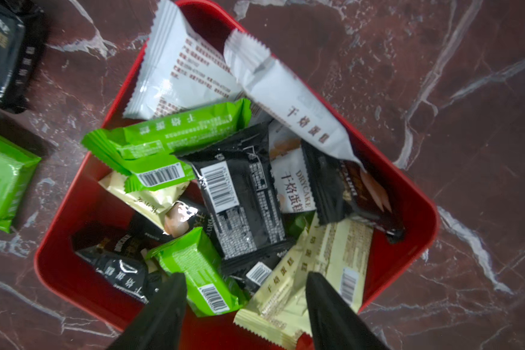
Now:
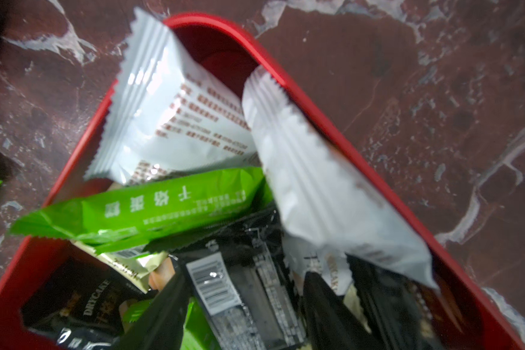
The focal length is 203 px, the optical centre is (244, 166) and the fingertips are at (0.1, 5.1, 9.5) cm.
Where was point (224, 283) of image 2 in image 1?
[228, 185]
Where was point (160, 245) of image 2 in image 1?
[179, 151]
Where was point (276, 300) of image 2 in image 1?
[264, 202]
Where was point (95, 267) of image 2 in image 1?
[118, 227]
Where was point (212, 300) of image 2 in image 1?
[217, 199]
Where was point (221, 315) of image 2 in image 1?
[223, 213]
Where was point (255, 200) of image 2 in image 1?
[238, 122]
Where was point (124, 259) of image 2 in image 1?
[147, 191]
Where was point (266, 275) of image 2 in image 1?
[258, 181]
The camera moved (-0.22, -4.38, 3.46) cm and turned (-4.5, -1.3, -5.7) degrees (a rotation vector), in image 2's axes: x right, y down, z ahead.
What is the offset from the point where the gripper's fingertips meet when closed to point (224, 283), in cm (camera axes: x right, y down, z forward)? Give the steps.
In image 1: (228, 185)
Lens distortion: small
Without the rotation = (228, 185) rotated by (4.5, 1.3, 5.7) degrees = (232, 168)
Parallax in y = 168 − 283 = -115 px
Pixels from centre = 168 − 166 = 2 px
Depth = (focal length × move down − pixels from centre × move ahead) / parallax = (203 × (-4.38) − 2 × 3.46) / (-115) = (-889.14 − 6.92) / (-115) = -896.06 / (-115) = 7.8 cm
Right of the camera ≈ -0.8 cm
Down from the camera ≈ 4.2 cm
Offset = (right, down, depth) − fingertips = (-0.8, 4.2, 7.8) − (0.1, 5.1, 9.5) = (-0.9, -0.9, -1.7) cm
If I closed now, would that point be between the fingertips? maybe
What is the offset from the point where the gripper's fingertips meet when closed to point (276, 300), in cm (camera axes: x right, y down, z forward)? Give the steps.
In image 1: (264, 202)
Lens distortion: small
Without the rotation = (264, 202) rotated by (4.5, 1.3, 5.7) degrees = (266, 188)
Parallax in y = 188 − 300 = -112 px
Pixels from centre = 188 − 166 = 22 px
Depth = (focal length × move down − pixels from centre × move ahead) / parallax = (203 × (-4.38) − 22 × 3.46) / (-112) = (-889.14 − 76.12) / (-112) = -965.26 / (-112) = 8.6 cm
Right of the camera ≈ 1.4 cm
Down from the camera ≈ 5.3 cm
Offset = (right, down, depth) − fingertips = (1.4, 5.3, 8.6) − (0.1, 5.1, 9.5) = (1.3, 0.2, -0.9) cm
If I closed now, would that point be between the fingertips? yes
